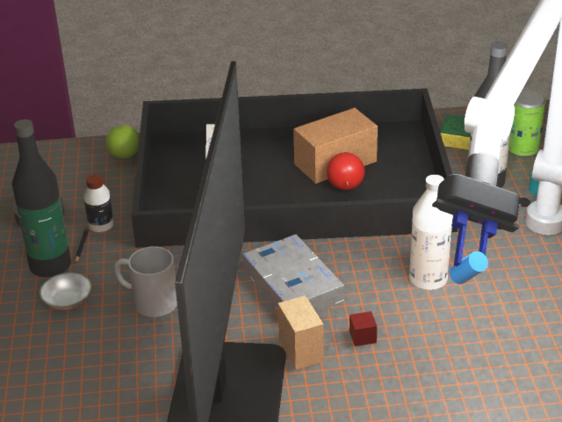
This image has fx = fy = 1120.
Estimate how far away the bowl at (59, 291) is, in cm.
188.9
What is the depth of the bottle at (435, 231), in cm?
186.7
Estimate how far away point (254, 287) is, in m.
1.980
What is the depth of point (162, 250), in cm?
192.5
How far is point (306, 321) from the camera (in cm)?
178.1
